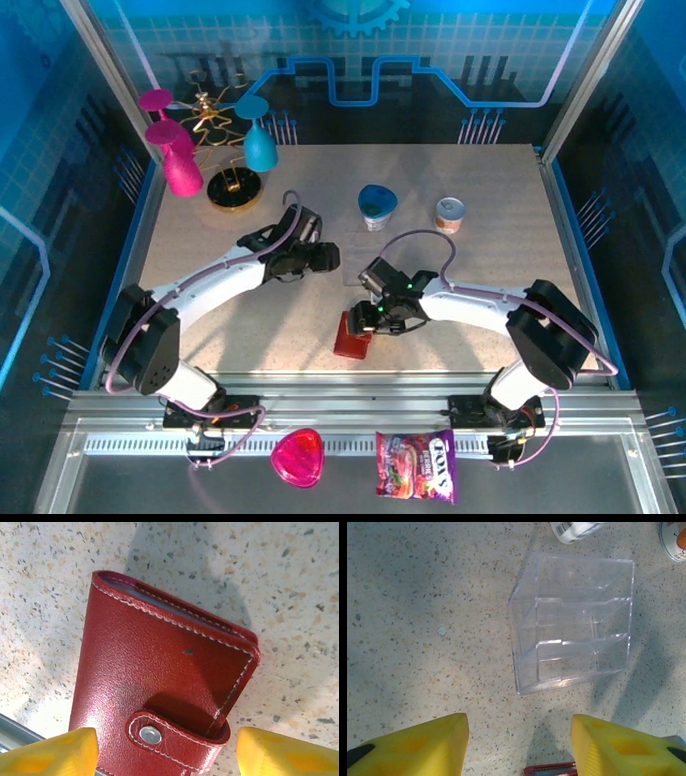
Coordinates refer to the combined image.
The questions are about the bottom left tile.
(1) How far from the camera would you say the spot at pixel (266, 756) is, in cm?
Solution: 6.9 cm
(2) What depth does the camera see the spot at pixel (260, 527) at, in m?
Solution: 0.083 m
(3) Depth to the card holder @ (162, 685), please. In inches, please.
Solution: 3.8 in
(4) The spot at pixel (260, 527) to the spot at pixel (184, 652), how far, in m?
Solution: 0.050 m
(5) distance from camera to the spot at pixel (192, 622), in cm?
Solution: 8.5 cm
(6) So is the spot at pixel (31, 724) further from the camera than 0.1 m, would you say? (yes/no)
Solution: Yes
